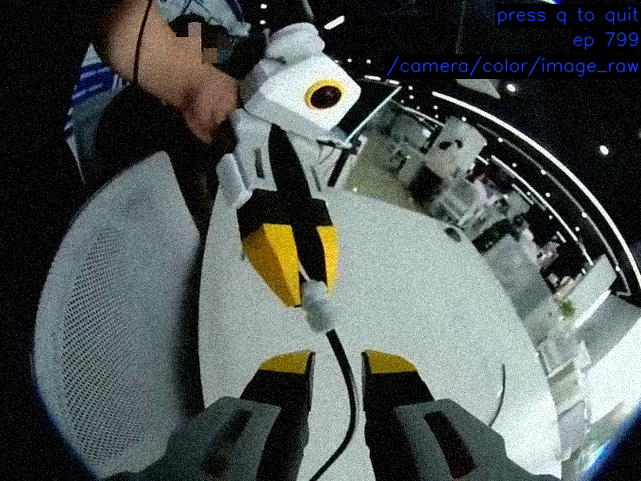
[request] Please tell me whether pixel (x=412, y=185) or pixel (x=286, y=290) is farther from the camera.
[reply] pixel (x=412, y=185)
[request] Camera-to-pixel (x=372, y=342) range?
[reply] 316 millimeters
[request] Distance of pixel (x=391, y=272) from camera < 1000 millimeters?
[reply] yes
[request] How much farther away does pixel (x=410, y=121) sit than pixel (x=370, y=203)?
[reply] 3622 millimeters
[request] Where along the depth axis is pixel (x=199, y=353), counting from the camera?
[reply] 196 millimeters
